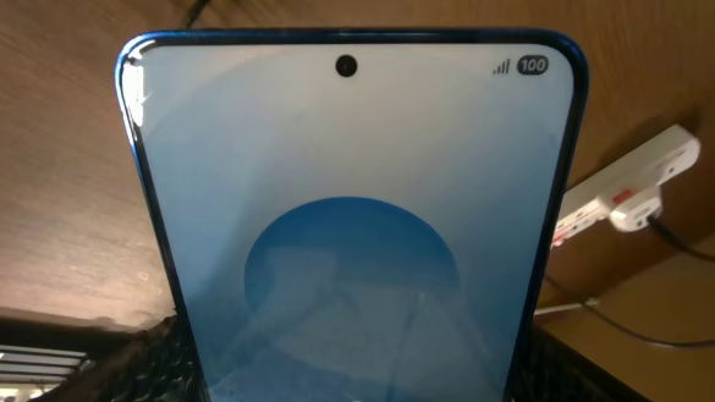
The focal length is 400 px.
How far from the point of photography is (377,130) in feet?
0.22

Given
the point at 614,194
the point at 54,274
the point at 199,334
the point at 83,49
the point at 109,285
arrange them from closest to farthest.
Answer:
the point at 199,334 < the point at 83,49 < the point at 54,274 < the point at 109,285 < the point at 614,194

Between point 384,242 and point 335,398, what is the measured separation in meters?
0.04

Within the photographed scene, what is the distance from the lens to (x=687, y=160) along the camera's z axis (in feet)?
1.32

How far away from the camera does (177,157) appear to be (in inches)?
2.75

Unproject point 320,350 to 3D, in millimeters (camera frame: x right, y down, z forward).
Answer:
(-8, 33, 88)

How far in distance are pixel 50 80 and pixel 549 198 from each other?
0.812ft

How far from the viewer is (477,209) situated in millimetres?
72

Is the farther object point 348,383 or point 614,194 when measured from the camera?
point 614,194

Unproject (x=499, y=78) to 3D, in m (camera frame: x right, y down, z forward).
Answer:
(0.022, -0.019, 0.062)

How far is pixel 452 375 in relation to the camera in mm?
90

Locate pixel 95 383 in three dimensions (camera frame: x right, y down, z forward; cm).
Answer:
(-4.3, 3.0, 6.5)

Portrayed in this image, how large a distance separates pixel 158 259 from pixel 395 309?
30.8 cm

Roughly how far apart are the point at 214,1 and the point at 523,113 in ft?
0.63

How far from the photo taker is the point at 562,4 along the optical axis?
0.26 meters

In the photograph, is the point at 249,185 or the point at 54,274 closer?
the point at 249,185

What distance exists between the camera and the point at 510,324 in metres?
0.08

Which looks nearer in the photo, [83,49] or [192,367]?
[192,367]

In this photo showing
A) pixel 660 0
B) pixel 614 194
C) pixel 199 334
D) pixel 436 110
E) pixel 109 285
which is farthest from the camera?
pixel 614 194

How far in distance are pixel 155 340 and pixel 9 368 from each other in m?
0.40

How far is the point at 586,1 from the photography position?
0.26 m

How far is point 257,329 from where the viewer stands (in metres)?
0.09

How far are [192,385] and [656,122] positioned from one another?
45.8 cm
